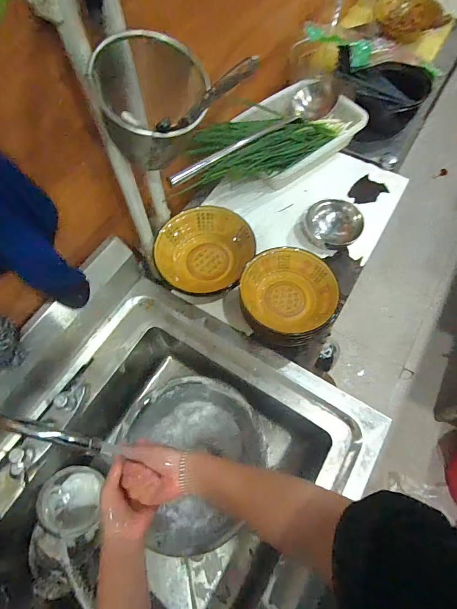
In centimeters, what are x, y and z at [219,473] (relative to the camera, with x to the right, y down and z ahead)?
(-1.2, 21.6, 42.8)

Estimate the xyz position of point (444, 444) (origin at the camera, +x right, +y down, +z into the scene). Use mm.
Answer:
(801, 520, 1241)

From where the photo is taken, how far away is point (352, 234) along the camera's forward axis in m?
0.698

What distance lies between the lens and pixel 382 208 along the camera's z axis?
775mm

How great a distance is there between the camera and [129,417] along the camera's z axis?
68.4 cm

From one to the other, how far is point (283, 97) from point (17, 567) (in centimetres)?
114.0

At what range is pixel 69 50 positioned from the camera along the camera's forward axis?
0.372 meters

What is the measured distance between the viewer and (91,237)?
1.923 ft

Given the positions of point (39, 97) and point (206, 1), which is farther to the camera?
point (206, 1)

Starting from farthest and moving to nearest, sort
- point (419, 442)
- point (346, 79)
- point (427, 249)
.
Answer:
point (427, 249), point (419, 442), point (346, 79)

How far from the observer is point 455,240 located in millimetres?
1587

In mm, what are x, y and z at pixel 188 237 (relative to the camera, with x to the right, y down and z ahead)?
(-82, -139, 689)

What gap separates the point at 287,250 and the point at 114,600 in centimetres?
55.4

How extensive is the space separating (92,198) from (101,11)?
0.250 m

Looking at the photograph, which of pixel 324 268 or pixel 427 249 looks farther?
pixel 427 249

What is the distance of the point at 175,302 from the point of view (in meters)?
0.679

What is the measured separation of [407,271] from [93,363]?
144.1 cm

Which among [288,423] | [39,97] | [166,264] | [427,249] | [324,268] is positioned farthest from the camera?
[427,249]

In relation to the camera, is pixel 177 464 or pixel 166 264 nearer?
pixel 177 464

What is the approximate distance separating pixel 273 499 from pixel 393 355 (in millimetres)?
1154

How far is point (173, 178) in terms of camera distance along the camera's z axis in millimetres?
650

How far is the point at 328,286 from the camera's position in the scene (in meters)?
0.604

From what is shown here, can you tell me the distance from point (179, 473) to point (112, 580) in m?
0.140
